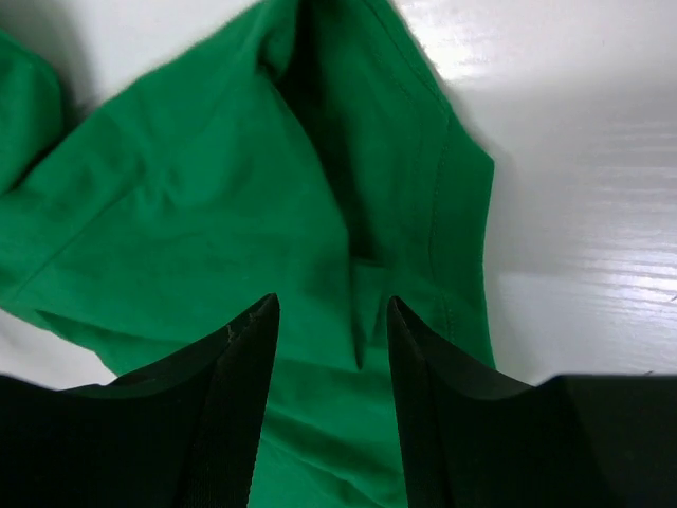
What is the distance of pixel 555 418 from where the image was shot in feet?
0.12

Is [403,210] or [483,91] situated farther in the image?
[403,210]

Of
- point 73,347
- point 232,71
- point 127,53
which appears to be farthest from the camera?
point 73,347

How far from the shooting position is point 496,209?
0.467ft

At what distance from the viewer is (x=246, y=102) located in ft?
0.47

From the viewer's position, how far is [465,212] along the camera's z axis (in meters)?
0.14

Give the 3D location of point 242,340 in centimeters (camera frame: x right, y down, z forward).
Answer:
(-2.6, 2.2, 10.2)

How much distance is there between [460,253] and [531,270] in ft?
0.08

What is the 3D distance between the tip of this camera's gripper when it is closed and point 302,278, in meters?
0.02

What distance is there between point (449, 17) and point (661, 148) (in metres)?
0.07

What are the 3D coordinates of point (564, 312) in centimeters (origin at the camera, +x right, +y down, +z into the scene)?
(7.9, 2.2, 15.0)

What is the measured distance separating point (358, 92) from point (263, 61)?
0.03 meters

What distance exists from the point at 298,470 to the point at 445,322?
13.8 centimetres

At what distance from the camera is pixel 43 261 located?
0.20 meters

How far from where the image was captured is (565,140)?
0.13m

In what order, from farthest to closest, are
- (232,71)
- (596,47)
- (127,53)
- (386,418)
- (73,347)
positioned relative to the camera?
1. (73,347)
2. (386,418)
3. (127,53)
4. (232,71)
5. (596,47)

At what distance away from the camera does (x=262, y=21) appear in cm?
13.0

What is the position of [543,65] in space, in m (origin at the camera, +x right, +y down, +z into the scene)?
(0.057, -0.054, 0.119)

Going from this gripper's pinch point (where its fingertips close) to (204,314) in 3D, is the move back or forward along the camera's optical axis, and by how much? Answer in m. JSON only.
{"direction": "forward", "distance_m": 0.039}

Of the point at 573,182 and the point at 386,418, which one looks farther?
the point at 386,418

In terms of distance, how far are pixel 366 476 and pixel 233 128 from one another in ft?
0.59

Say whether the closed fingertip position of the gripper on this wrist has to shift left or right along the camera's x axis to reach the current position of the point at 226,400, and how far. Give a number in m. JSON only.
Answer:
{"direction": "left", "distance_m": 0.020}

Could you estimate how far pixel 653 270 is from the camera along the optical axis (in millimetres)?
133

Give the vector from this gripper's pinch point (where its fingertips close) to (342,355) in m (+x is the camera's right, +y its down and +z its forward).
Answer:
(0.003, 0.025, 0.025)

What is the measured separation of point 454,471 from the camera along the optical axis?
61 mm

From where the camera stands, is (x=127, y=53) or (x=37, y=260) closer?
(x=127, y=53)

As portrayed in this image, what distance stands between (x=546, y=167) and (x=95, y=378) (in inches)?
12.77
